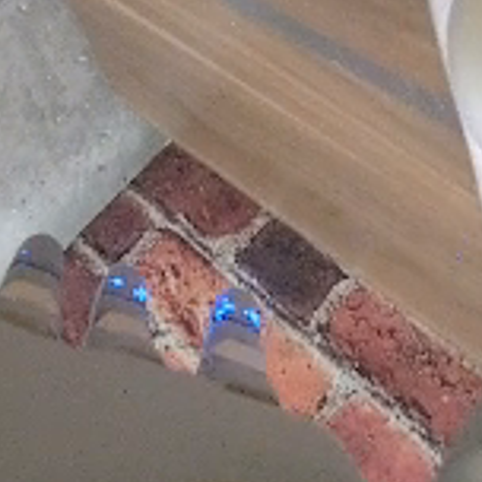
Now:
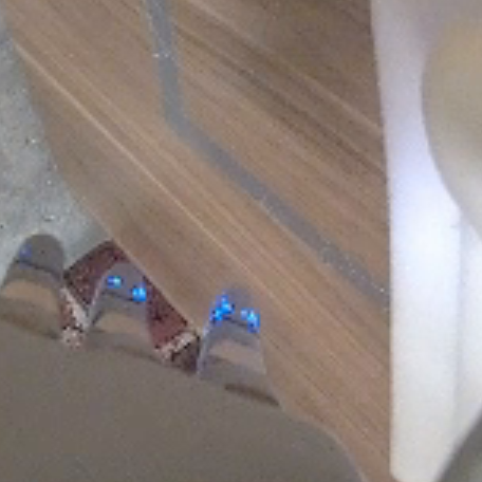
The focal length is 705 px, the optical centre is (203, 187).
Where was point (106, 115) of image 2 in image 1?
[159, 14]
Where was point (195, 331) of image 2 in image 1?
[268, 212]
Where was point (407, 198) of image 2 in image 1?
out of view
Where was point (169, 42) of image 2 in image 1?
out of view
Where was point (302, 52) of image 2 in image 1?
out of view
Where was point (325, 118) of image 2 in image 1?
out of view
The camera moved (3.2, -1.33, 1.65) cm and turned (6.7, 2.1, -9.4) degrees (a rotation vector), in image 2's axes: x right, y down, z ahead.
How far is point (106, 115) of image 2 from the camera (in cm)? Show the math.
Match in image 1: (159, 14)
Lens distortion: small, but non-square pixels can throw off triangulation
Depth: about 48.7 cm
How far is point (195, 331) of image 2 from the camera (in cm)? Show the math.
Match in image 1: (268, 212)
Lens distortion: small, but non-square pixels can throw off triangulation
Depth: about 59.8 cm
